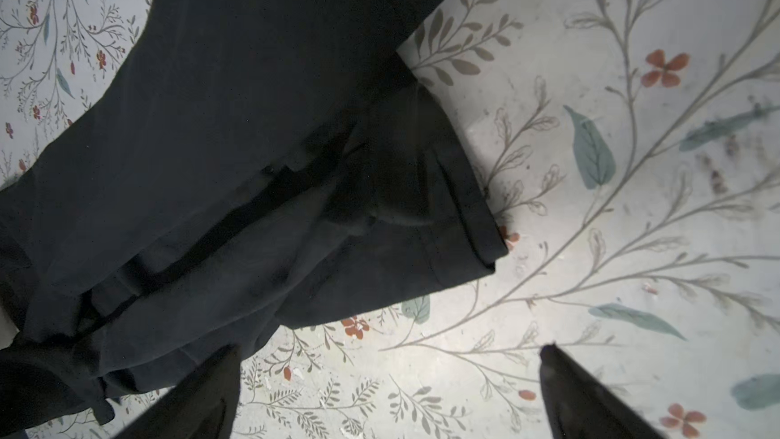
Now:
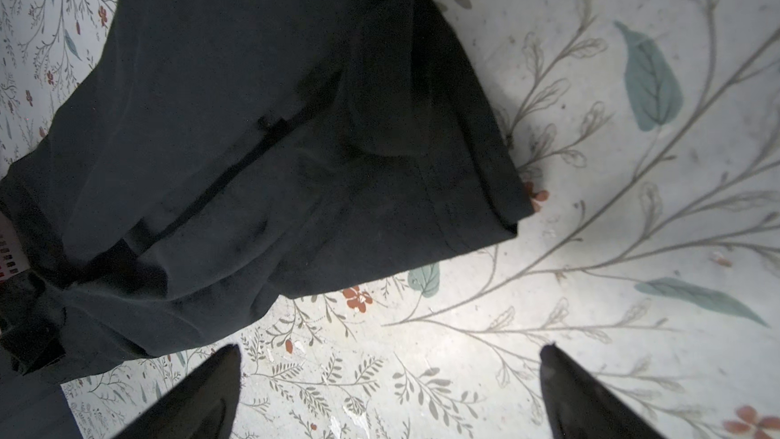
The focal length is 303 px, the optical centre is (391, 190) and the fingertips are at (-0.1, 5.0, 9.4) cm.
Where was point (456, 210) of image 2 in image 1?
[445, 251]
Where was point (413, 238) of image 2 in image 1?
[408, 274]
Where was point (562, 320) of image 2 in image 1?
[533, 340]
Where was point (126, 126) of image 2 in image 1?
[133, 172]
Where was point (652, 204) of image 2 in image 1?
[598, 245]
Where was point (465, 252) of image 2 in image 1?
[453, 285]
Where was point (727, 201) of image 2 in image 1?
[651, 244]
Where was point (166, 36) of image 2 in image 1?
[184, 98]
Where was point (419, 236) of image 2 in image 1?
[413, 272]
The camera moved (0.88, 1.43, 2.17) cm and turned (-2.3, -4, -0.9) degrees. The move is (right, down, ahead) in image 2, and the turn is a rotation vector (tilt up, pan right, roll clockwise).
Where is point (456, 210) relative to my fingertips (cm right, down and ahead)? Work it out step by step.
Match in image 1: (445, 251)
Lens distortion: small, but non-square pixels can throw off triangulation
Estimated depth ~ 12.5 cm
Right of the camera = (x - centre x) * depth / focal length = (456 - 391) * 12.5 / 303 = 2.7 cm
Down from the camera = (y - centre y) * depth / focal length = (210 - 190) * 12.5 / 303 = 0.8 cm
Offset = (right, down, depth) - fingertips = (2.7, 0.8, 12.5) - (-0.1, 5.0, 9.4) = (2.8, -4.2, 3.1) cm
Is that point where the fingertips would close? no
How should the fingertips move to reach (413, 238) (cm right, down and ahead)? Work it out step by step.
Match in image 1: (408, 274)
Lens distortion: small, but non-square pixels can throw off triangulation
Estimated depth ~ 13.6 cm
Right of the camera ~ 1.0 cm
Down from the camera ~ 2.0 cm
Offset = (right, down, depth) - fingertips = (1.0, 2.0, 13.6) - (-0.1, 5.0, 9.4) = (1.1, -3.0, 4.2) cm
Is that point where the fingertips would close? no
